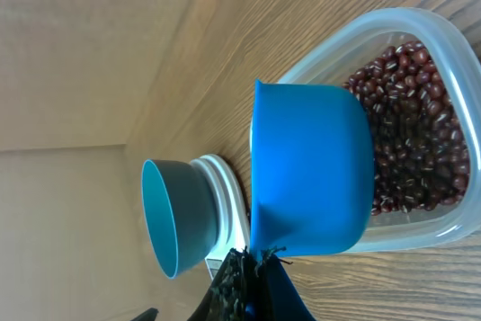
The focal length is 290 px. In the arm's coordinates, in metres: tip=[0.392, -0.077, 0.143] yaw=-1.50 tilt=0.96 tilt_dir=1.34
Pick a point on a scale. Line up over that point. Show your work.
Scale: at (233, 230)
Spot straight below the gripper: (420, 205)
Error right in the picture ≈ -0.251 m
Error up in the picture ≈ -0.115 m
Picture right, in the arm's axes = (cos(yaw), sin(yaw)) = (cos(-1.50), sin(-1.50)) = (0.071, -0.997)
Picture up, in the arm's axes = (-sin(yaw), cos(yaw)) = (0.997, 0.071)
Move = error right * picture right + error up * picture up = -0.251 * (0.071, -0.997) + (-0.115) * (0.997, 0.071) = (-0.132, 0.242) m
New position = tip + move = (0.392, -0.077) + (-0.132, 0.242) = (0.260, 0.165) m
Distance to move = sqrt((-0.132)^2 + 0.242^2) = 0.276 m
Lined up to begin with (within 0.02 m)? 0.276 >= 0.02, so no
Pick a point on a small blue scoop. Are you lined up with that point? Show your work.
Small blue scoop: at (313, 164)
Spot straight below the gripper: (420, 205)
Error right in the picture ≈ -0.006 m
Error up in the picture ≈ 0.029 m
Picture right, in the arm's axes = (cos(yaw), sin(yaw)) = (cos(-1.50), sin(-1.50)) = (0.071, -0.997)
Picture up, in the arm's axes = (-sin(yaw), cos(yaw)) = (0.997, 0.071)
Move = error right * picture right + error up * picture up = -0.006 * (0.071, -0.997) + 0.029 * (0.997, 0.071) = (0.028, 0.008) m
New position = tip + move = (0.392, -0.077) + (0.028, 0.008) = (0.420, -0.069) m
Distance to move = sqrt(0.028^2 + 0.008^2) = 0.029 m
Lined up (within 0.02 m)? 0.029 >= 0.02, so no
